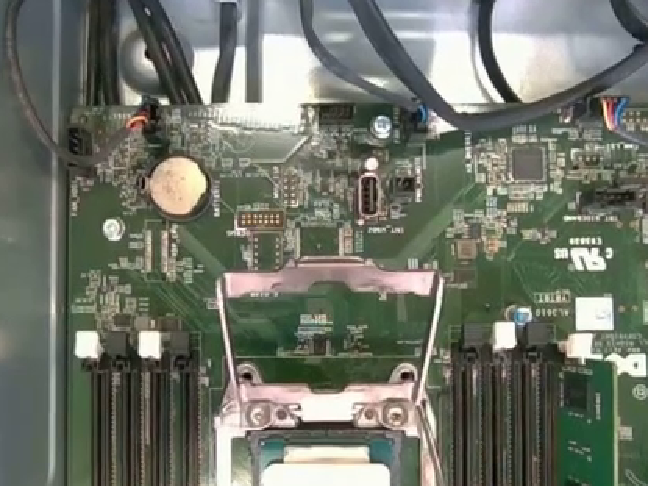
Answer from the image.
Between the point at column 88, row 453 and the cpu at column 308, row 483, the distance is 7.7 centimetres.
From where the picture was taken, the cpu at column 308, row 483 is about 20.0 centimetres away.
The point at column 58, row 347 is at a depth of 20.6 centimetres.
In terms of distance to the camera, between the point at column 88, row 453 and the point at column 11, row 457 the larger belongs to the point at column 88, row 453.
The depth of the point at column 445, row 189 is 22.2 centimetres.
